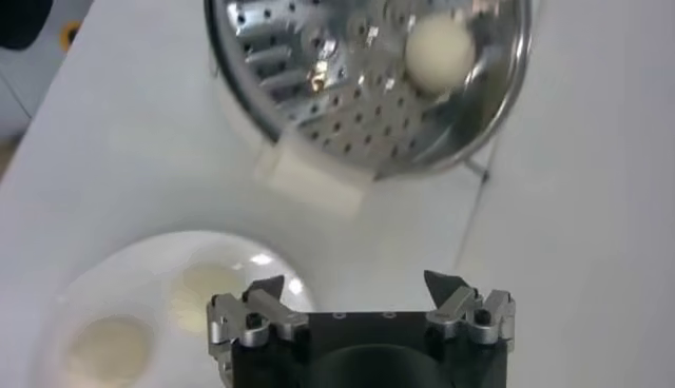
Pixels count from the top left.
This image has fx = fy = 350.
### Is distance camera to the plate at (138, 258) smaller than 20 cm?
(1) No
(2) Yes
(1) No

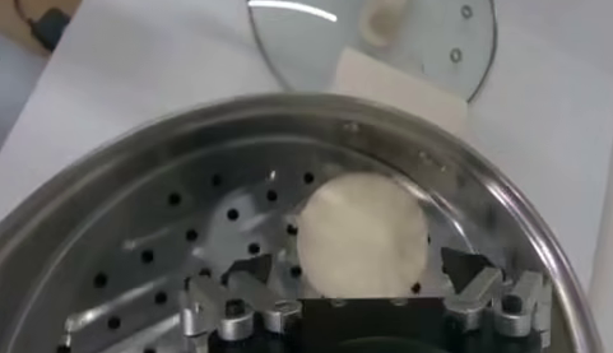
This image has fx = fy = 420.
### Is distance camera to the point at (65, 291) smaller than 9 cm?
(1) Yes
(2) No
(2) No

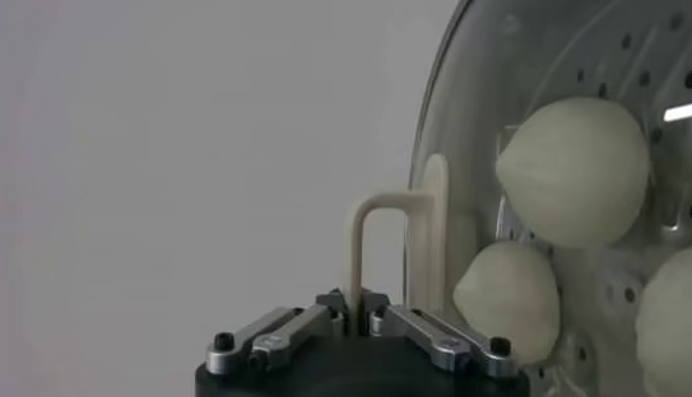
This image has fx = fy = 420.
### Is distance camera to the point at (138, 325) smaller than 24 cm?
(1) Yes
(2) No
(2) No

